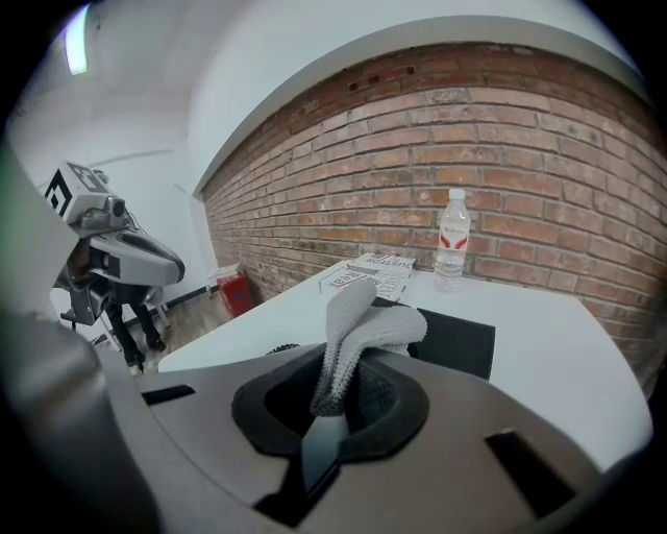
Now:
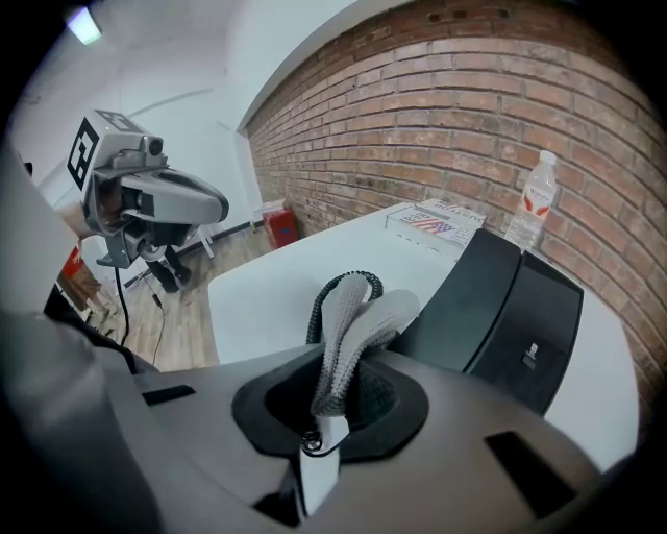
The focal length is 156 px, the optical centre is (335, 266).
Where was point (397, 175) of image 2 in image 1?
[333, 237]
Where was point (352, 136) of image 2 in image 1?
[292, 204]
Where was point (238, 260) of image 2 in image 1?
[195, 329]
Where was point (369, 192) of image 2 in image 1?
[312, 254]
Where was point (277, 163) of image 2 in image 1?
[230, 228]
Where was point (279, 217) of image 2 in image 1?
[233, 282]
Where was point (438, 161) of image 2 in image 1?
[365, 219]
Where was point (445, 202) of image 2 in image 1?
[377, 255]
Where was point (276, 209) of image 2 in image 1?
[230, 274]
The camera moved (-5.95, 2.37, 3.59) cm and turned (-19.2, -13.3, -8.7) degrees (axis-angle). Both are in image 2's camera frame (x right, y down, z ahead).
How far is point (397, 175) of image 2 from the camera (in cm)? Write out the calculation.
Match in image 1: (333, 237)
Lens distortion: too large to triangulate
Depth by eye: about 48.8 cm
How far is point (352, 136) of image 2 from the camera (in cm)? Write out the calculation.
Match in image 1: (292, 204)
Lens distortion: too large to triangulate
Depth by eye: about 54.1 cm
